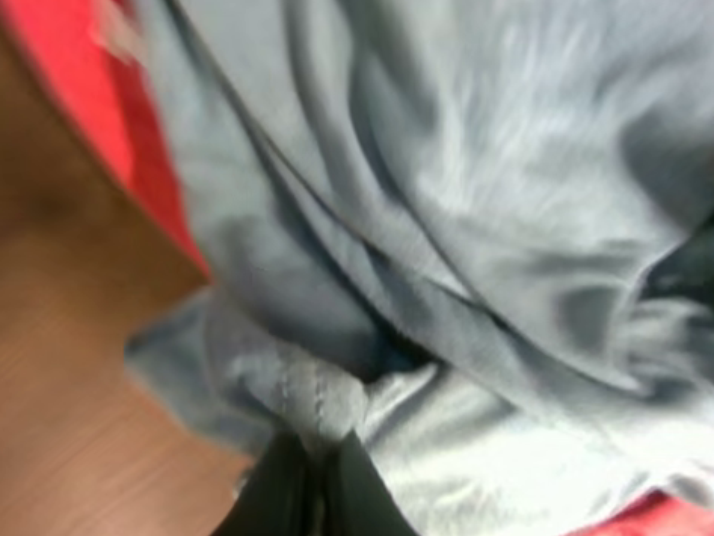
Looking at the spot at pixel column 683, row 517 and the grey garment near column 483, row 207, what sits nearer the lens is the grey garment near column 483, row 207.
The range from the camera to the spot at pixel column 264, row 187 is 0.131 meters.
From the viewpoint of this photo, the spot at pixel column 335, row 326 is 0.139 meters away.
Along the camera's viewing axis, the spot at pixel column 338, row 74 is 0.121 meters out.
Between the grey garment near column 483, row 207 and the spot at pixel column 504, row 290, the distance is 0.024 meters.
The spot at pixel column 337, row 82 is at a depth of 0.121 meters.
